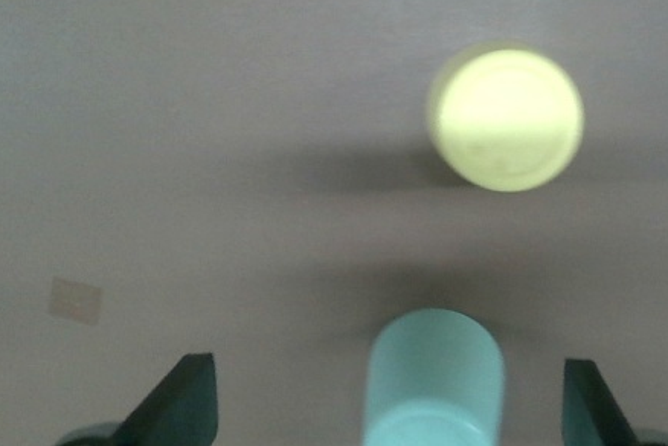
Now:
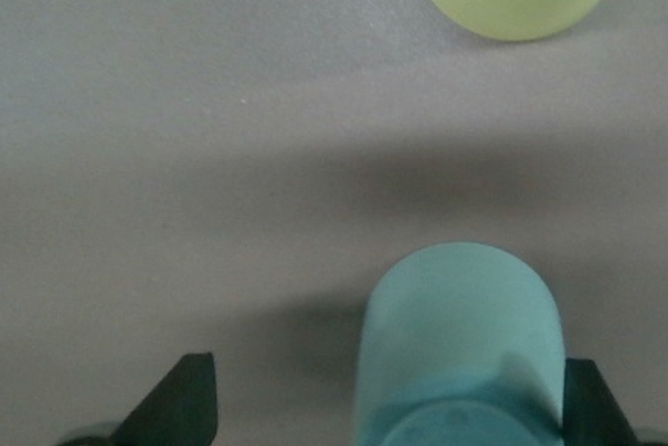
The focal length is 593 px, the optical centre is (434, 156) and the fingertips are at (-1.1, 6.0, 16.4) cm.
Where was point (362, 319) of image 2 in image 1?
[370, 353]
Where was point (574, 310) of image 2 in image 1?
[513, 362]
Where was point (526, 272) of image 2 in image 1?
[483, 335]
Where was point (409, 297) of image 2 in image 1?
[403, 341]
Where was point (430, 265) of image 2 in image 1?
[419, 322]
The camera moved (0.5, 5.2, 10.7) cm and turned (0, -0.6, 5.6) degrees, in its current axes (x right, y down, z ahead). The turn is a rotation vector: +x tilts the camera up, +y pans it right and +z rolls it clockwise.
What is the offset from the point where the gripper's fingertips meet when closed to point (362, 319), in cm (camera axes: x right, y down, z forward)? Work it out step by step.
Same point in image 1: (370, 353)
Lens distortion: small
Without the rotation = (370, 353) rotated by (0, 0.6, -5.6) degrees = (396, 358)
Shift in y = 358 - 319 = 39 px
Pixels from centre = 358 - 156 = 202 px
Depth = (focal length × move down - pixels from centre × move ahead) / shift = (593 × 5.2 - 202 × 10.7) / 39 = (3083.6 - 2161.4) / 39 = 922.2 / 39 = 23.6 cm
Right of the camera = (x - centre x) × depth / focal length = (362 - 434) × 23.6 / 593 = -2.9 cm
Down from the camera = (y - centre y) × depth / focal length = (319 - 156) × 23.6 / 593 = 6.5 cm
From the fingertips = (right, down, depth) - fingertips = (-2.9, 6.5, 23.6) - (-1.1, 6.0, 16.4) = (-1.8, 0.5, 7.2) cm
Would closing now pinch that exact spot? no
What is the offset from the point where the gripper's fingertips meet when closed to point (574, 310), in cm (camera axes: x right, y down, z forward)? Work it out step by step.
Same point in image 1: (513, 362)
Lens distortion: small
Without the rotation = (513, 362) rotated by (0, 0.6, -5.6) degrees = (539, 353)
Shift in y = 353 - 310 = 43 px
Pixels from centre = 353 - 156 = 197 px
Depth = (focal length × move down - pixels from centre × move ahead) / shift = (593 × 5.2 - 197 × 10.7) / 43 = (3083.6 - 2107.9) / 43 = 975.7 / 43 = 22.7 cm
Right of the camera = (x - centre x) × depth / focal length = (574 - 434) × 22.7 / 593 = 5.4 cm
Down from the camera = (y - centre y) × depth / focal length = (310 - 156) × 22.7 / 593 = 5.9 cm
From the fingertips = (right, down, depth) - fingertips = (5.4, 5.9, 22.7) - (-1.1, 6.0, 16.4) = (6.5, -0.1, 6.3) cm
Would closing now pinch that exact spot? no
